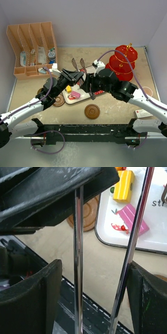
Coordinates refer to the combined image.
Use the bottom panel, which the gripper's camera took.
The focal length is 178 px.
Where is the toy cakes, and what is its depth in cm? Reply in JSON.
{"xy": [125, 185], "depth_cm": 37.7}
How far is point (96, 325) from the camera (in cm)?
41.7
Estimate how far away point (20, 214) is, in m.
0.110
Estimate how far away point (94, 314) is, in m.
0.423
